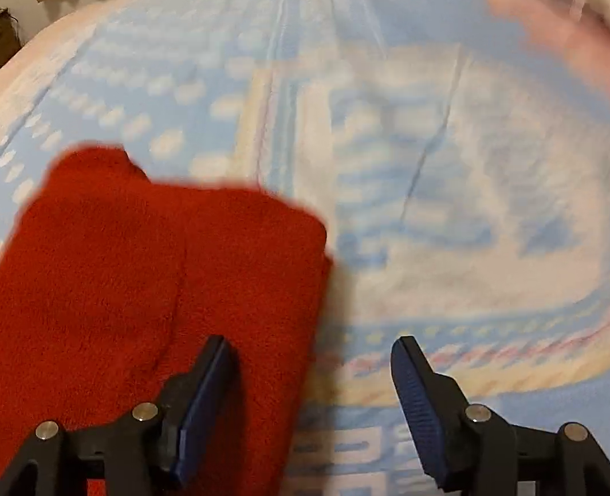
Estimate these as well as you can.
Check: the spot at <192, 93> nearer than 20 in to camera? yes
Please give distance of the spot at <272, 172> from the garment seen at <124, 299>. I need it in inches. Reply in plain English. Just about 4.9 in.
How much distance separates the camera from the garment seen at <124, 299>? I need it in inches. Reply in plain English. About 5.5 in.
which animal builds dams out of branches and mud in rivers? Beavers build dams from branches and mud.
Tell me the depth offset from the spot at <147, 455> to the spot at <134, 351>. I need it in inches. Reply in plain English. Approximately 2.5 in.
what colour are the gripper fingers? black with dark blue pads
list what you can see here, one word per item fabric, bedspread, gripper
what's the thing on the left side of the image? It's a piece of red fabric, folded or bunched up.
